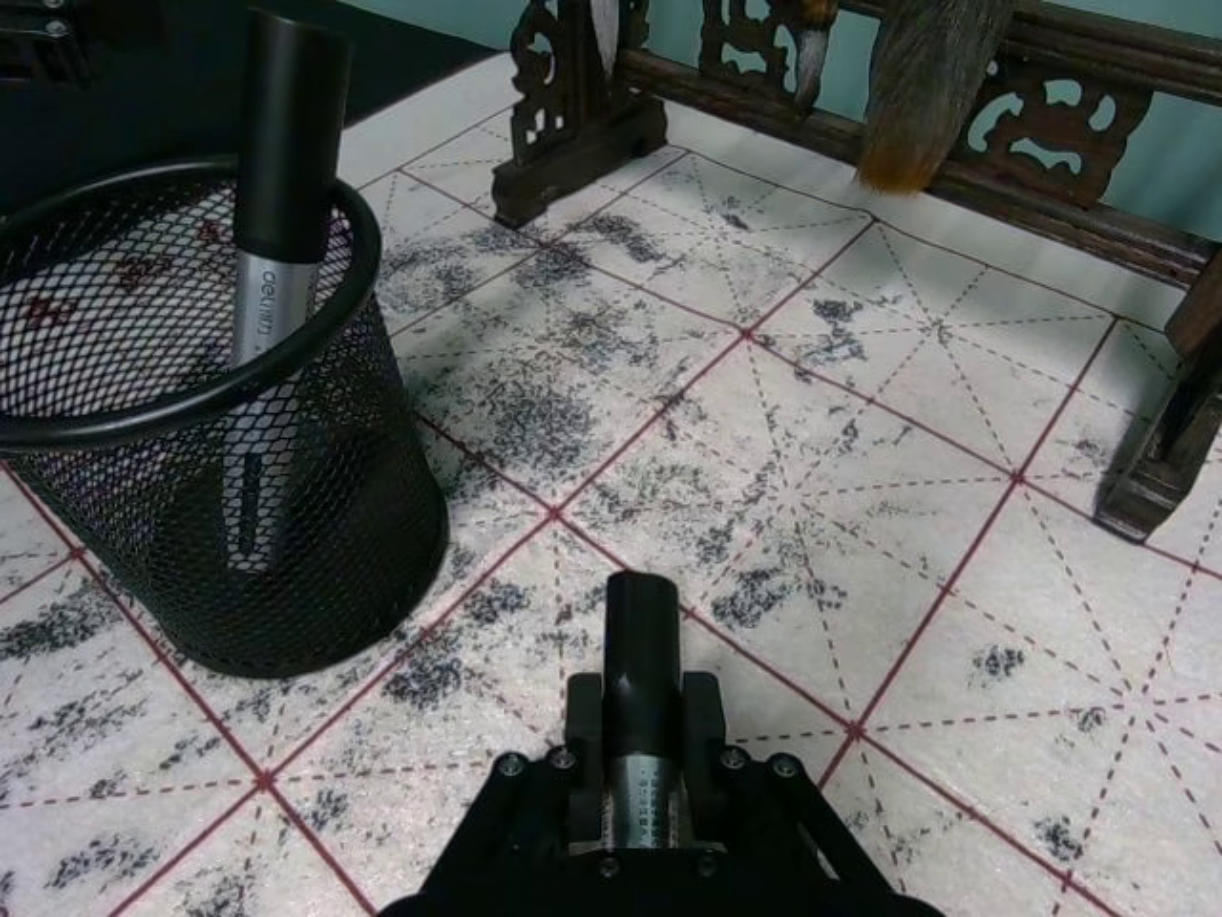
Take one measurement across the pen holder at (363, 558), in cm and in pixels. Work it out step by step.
Actual span ≈ 12.4 cm
Opposite edges: (147, 168), (271, 675)
Apparent span = √((271 − 147)² + (675 − 168)²) = 522 px
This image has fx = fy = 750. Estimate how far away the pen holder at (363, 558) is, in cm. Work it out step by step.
Depth = focal length × actual span / apparent span = 750 × 12.4 / 522 = 17.8 cm
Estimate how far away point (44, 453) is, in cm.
11.7
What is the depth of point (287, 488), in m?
0.15
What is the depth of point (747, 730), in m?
0.18
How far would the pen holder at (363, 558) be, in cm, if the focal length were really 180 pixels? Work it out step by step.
Depth = focal length × actual span / apparent span = 180 × 12.4 / 522 = 4.3 cm
